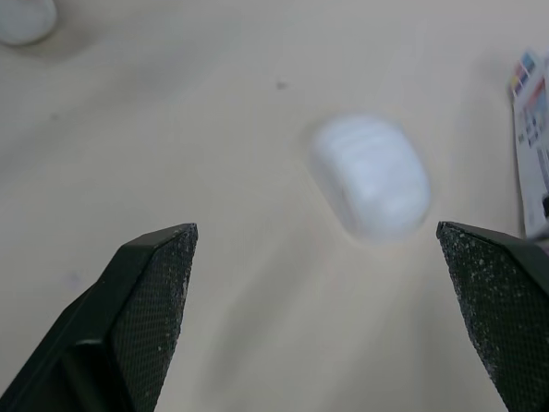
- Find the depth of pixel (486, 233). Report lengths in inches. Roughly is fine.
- 3 inches
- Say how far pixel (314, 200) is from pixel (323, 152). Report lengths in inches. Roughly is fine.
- 1 inch
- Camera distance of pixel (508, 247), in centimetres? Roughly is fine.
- 7 centimetres
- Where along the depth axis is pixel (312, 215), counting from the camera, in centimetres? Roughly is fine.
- 15 centimetres
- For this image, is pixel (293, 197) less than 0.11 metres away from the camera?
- no
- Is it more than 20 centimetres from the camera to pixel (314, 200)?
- no
